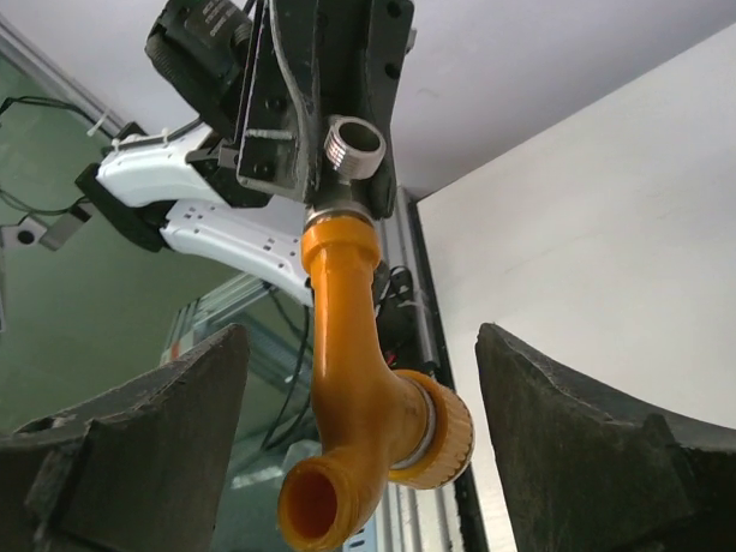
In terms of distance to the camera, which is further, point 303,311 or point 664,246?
point 303,311

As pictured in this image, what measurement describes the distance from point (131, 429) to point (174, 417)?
17 millimetres

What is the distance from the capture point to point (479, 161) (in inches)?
31.26

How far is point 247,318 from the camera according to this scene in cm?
95.2

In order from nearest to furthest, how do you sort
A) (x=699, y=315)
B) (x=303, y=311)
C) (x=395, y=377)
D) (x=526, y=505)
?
(x=526, y=505) → (x=395, y=377) → (x=699, y=315) → (x=303, y=311)

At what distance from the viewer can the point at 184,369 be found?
0.102 meters

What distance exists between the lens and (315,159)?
0.161 metres

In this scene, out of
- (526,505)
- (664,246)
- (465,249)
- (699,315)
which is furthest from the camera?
(465,249)

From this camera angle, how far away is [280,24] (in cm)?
19.4

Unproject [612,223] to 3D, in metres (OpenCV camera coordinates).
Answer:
(0.269, -0.057, 0.512)

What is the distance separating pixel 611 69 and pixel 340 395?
75.9 centimetres

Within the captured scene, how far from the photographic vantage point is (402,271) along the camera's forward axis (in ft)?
2.150

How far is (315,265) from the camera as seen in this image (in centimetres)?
15.0

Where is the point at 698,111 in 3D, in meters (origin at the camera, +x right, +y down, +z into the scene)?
(0.381, -0.191, 0.537)

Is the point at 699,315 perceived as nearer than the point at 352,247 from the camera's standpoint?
No

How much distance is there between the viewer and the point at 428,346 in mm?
552

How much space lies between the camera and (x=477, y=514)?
1.357 feet

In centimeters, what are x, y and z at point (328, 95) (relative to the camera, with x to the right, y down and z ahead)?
(-1.9, -8.6, 22.3)

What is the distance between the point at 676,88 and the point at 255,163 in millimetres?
595

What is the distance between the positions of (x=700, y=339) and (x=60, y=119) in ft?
2.846

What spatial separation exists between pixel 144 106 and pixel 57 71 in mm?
116

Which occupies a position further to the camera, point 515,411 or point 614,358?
point 614,358

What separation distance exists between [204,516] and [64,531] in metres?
0.052
